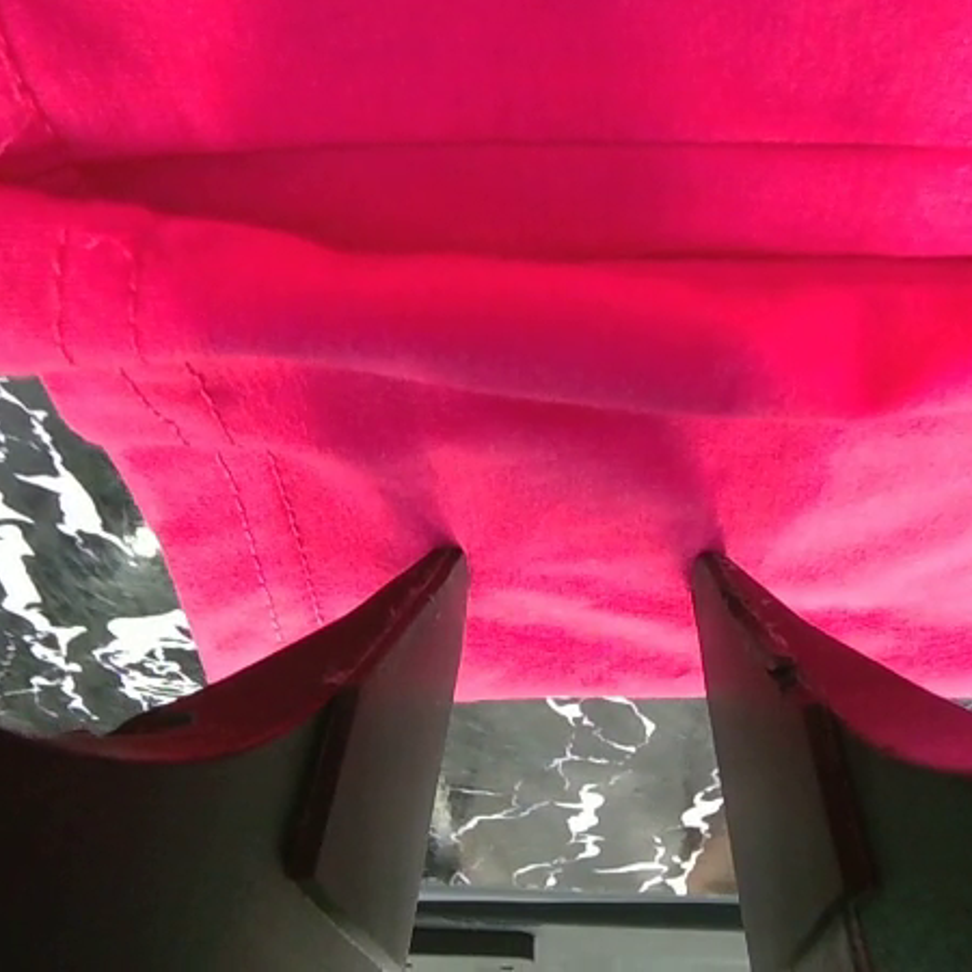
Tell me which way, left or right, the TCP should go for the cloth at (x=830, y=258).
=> right
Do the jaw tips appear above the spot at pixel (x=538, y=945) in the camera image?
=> yes
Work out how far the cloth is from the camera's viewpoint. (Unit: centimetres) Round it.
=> 10 cm
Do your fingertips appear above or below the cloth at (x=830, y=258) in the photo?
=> below
